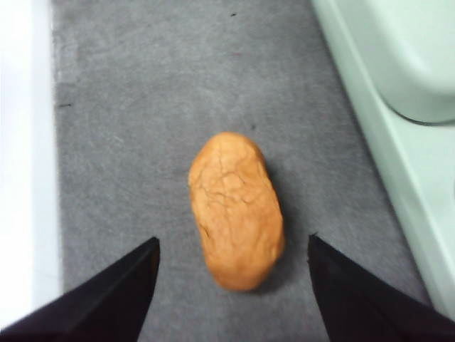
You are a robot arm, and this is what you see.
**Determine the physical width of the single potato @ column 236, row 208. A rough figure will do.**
~5 centimeters.

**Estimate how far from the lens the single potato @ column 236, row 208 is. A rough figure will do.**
~17 centimeters.

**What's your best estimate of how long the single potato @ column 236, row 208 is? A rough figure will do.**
~9 centimeters.

